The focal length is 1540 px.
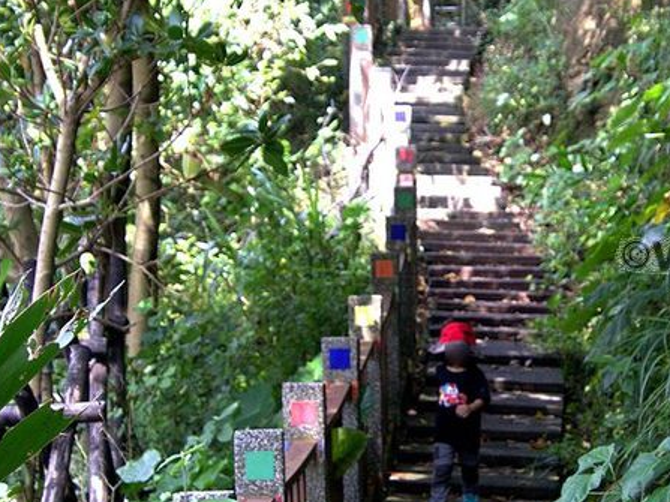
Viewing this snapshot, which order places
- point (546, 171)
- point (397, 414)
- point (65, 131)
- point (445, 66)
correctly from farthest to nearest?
point (445, 66), point (546, 171), point (397, 414), point (65, 131)

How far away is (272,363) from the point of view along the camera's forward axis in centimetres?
1048

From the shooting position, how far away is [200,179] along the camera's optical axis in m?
7.43

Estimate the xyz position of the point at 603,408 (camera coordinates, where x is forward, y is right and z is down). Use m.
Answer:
(9.19, 1.61, 0.95)

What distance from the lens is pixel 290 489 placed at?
6113mm

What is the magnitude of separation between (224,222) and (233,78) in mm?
1025

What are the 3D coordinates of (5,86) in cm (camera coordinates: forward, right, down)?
(650, -135, -68)

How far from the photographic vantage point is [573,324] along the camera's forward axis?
795 cm

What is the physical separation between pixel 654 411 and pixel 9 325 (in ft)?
12.7

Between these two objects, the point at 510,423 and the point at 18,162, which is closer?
the point at 18,162

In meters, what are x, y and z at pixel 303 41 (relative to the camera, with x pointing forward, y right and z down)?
(13.54, -0.27, -1.83)

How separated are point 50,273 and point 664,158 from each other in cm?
326

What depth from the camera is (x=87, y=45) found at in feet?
20.1

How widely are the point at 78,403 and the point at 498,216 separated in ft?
31.8

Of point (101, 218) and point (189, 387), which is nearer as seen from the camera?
point (101, 218)

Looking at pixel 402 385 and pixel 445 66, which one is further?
pixel 445 66

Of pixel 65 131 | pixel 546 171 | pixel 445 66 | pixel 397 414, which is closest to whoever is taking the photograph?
pixel 65 131

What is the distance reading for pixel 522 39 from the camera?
20.0 m

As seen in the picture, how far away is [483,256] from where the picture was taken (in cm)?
1387

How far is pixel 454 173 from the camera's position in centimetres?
1684

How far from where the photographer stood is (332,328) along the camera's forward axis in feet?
35.6

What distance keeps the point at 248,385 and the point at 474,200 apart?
618 centimetres

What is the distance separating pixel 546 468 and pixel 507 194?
22.9 feet
